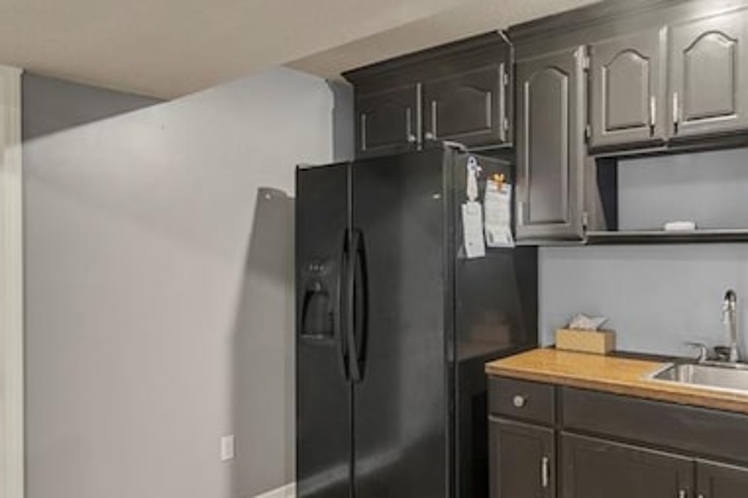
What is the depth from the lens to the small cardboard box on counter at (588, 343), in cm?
286.3
